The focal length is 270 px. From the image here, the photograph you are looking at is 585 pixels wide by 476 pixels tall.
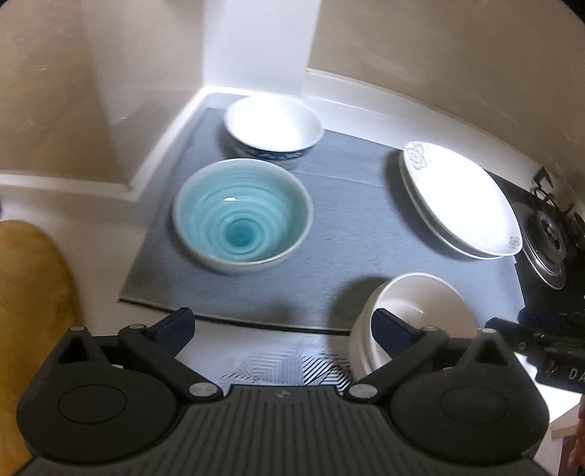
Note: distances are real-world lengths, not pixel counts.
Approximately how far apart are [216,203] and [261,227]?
0.054m

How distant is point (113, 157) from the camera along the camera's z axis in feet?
0.650

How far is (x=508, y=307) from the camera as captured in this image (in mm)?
280

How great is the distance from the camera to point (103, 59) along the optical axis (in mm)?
129

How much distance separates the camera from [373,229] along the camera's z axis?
1.037 feet

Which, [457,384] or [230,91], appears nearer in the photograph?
[457,384]

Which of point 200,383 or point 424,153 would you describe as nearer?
point 200,383

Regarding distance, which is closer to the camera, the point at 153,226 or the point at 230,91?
the point at 153,226

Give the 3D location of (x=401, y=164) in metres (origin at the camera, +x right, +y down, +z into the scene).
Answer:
(0.162, -0.110, 0.344)

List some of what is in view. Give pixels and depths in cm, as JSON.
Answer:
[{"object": "blue-rimmed white bowl", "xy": [274, 128], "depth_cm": 34.4}, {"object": "blue bowl", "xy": [241, 219], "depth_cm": 28.6}, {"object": "desk", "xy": [255, 347], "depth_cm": 22.2}]

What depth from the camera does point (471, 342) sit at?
0.251 ft

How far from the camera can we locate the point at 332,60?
43.2cm

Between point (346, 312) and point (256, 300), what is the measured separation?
0.088m

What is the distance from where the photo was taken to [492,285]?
0.296m

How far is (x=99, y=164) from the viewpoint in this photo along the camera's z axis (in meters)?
0.205

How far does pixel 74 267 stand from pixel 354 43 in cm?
56.7

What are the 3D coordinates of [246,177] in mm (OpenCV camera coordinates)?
(-43, -69, 276)

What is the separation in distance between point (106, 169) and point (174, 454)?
0.841 feet
